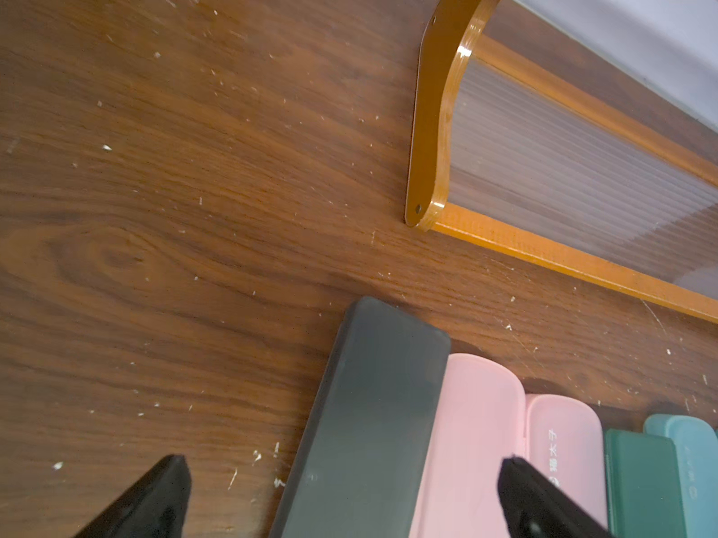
the spot at pixel (676, 396) farther than the spot at pixel (224, 501) by	14.8 cm
the spot at pixel (644, 305) farther than the black case near (378, 396) by	14.7 cm
the spot at pixel (628, 29) farther than the spot at pixel (36, 117) by	23.9 cm
the spot at pixel (701, 205) farther than the spot at pixel (436, 416) by	21.7 cm
